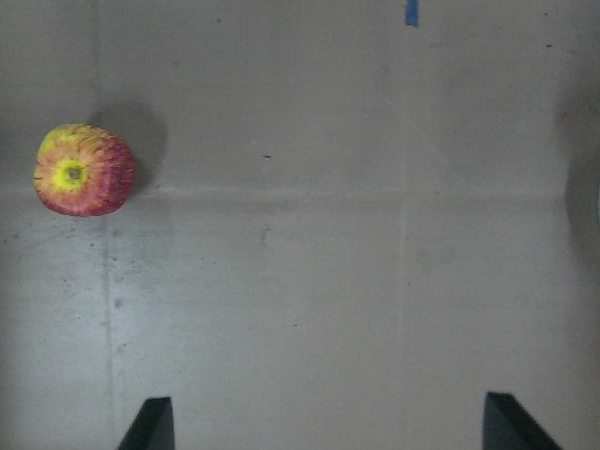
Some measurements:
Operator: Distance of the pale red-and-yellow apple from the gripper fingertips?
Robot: 26.0 cm
